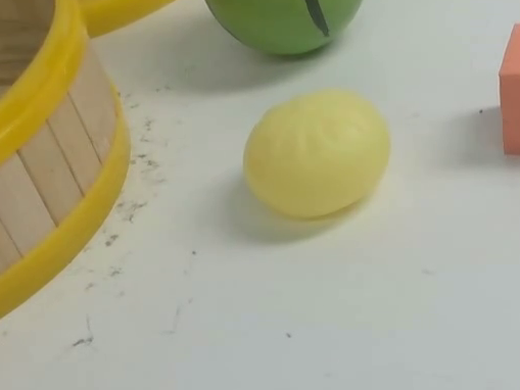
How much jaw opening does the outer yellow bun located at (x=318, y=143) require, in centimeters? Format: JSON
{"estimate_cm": 5.2}
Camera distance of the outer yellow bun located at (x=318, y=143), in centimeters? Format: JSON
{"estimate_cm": 31.0}
